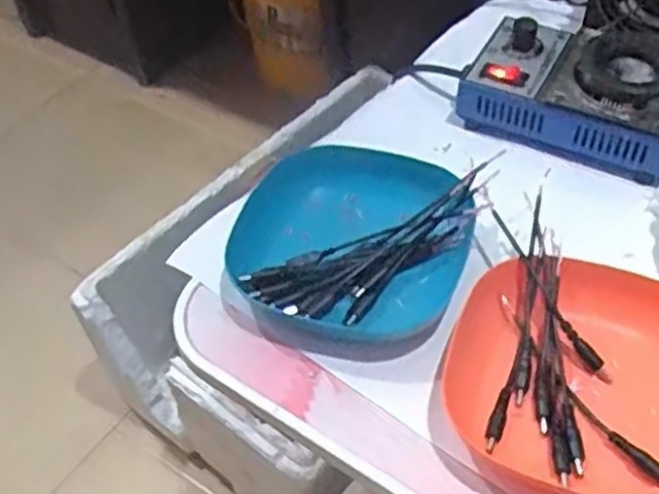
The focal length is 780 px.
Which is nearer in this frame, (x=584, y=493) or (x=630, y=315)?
(x=584, y=493)

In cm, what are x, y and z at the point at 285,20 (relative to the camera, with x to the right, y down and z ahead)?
(-7.4, -38.1, 132.2)

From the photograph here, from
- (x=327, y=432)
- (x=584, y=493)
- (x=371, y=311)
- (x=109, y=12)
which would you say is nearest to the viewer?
(x=584, y=493)

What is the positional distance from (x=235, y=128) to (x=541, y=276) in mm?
1121

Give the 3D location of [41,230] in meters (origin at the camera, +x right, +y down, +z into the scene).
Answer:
(-0.513, -0.029, 1.413)

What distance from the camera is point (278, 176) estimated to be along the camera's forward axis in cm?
49.3

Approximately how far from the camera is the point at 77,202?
143.1 centimetres

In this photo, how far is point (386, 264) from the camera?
1.535 ft

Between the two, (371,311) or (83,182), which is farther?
(83,182)

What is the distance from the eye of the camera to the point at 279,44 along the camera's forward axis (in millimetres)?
1383

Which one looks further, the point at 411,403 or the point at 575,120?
the point at 575,120

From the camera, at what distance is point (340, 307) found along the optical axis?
45.9 centimetres

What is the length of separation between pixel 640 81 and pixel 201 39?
1073mm

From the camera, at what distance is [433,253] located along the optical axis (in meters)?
0.471

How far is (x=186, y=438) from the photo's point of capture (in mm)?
933

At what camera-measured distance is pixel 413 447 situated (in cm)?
40.8

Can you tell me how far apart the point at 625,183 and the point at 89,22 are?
1.140 metres

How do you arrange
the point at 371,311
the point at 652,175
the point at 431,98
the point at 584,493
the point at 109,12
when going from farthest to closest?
the point at 109,12 → the point at 431,98 → the point at 652,175 → the point at 371,311 → the point at 584,493

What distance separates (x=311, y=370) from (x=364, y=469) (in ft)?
0.210

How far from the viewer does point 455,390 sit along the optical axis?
414 millimetres

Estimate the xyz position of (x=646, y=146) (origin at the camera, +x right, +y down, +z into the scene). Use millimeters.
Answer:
(209, -67, 511)

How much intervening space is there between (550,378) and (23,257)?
46.44 inches

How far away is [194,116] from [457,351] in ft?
3.760
